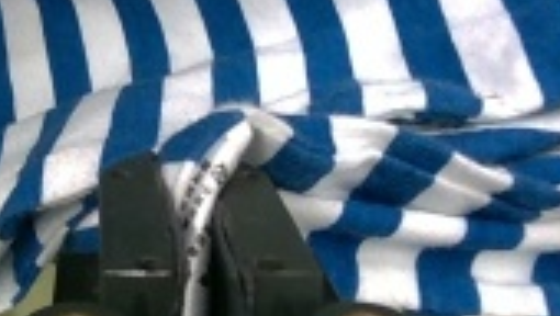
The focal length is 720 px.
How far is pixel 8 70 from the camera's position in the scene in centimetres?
15.3

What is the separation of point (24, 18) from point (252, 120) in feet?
0.251

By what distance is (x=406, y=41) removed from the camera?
0.417ft

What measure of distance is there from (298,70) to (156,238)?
0.055 meters

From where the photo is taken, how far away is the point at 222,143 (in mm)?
101

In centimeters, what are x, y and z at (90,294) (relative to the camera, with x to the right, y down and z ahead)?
(-2.2, 1.6, 8.1)

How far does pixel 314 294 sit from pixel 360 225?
0.117ft

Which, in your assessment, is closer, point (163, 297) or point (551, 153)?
point (163, 297)

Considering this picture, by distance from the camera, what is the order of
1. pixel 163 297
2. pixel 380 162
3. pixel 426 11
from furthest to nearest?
pixel 426 11 → pixel 380 162 → pixel 163 297

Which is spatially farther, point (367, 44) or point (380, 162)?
point (367, 44)

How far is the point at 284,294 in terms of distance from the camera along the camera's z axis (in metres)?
0.077

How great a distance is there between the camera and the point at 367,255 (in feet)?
0.384

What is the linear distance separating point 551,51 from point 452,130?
0.056ft

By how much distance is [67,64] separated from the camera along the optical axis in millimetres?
149

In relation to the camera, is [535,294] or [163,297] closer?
[163,297]

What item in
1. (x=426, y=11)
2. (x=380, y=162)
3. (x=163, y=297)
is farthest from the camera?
(x=426, y=11)

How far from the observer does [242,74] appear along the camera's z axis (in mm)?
130

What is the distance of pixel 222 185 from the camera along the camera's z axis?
0.098m

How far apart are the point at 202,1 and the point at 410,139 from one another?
0.178ft

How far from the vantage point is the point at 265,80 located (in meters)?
0.128

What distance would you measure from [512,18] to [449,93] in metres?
0.017

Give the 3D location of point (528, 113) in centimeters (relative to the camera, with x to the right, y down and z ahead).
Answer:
(3.4, -0.6, 11.3)

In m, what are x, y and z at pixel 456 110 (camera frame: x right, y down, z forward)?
(0.025, -0.007, 0.112)
